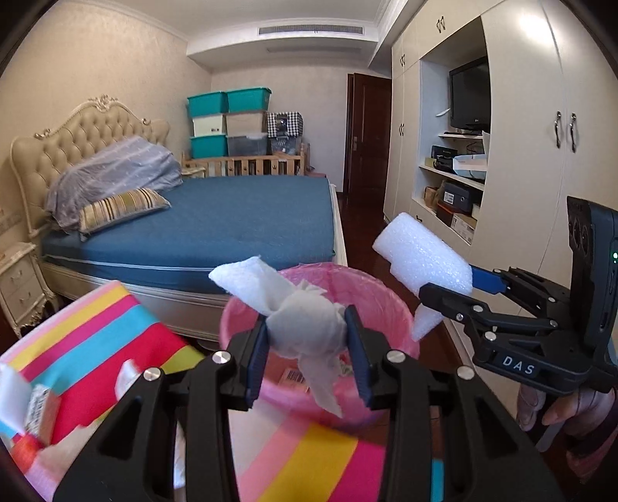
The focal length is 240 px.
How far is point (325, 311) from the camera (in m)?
0.104
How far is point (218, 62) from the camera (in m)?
2.762
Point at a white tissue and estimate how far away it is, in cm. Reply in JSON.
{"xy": [305, 324], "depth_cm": 10.2}
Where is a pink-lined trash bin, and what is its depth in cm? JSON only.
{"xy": [382, 311], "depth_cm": 31.9}
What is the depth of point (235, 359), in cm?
7.6
